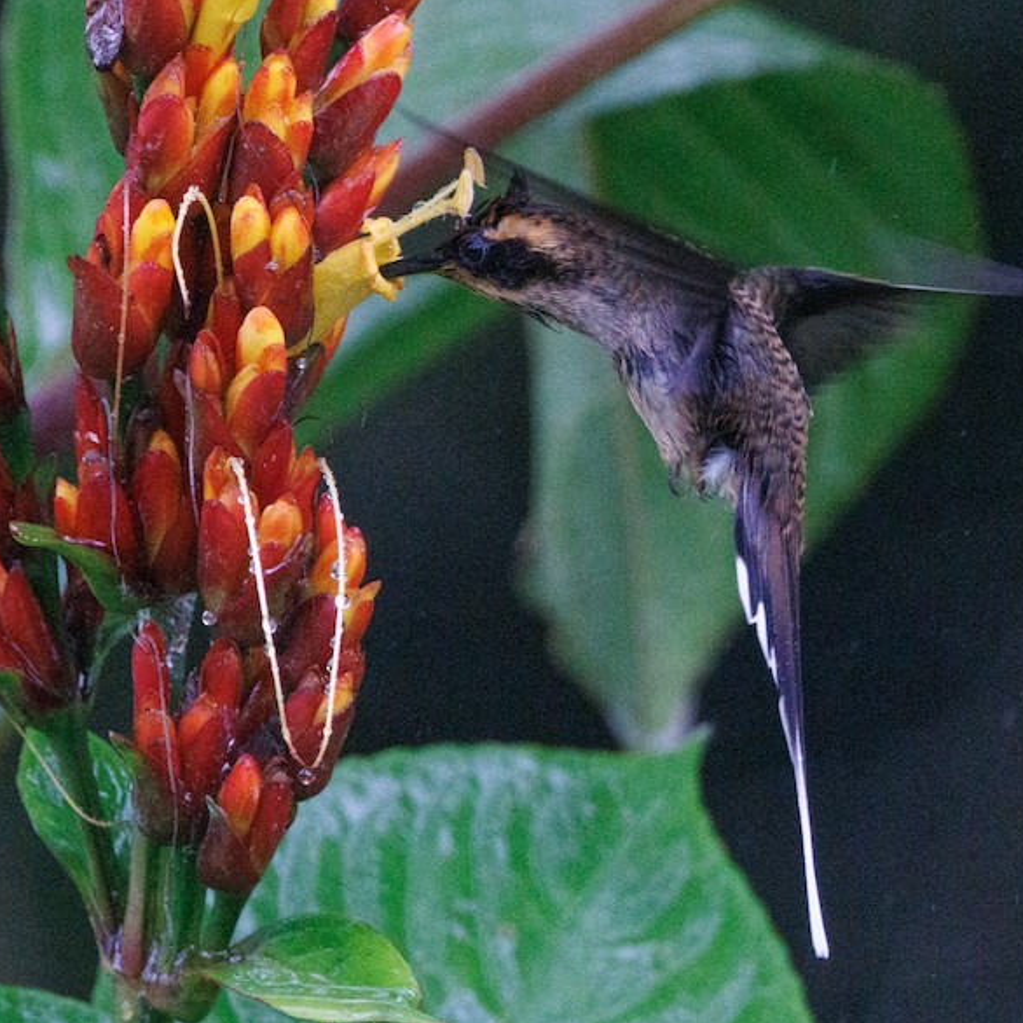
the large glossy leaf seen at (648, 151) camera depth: 56cm
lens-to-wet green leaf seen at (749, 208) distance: 55cm
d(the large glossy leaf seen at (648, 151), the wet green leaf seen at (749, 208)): 2cm
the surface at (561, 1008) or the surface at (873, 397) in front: The surface at (561, 1008)
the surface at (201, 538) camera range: 30cm
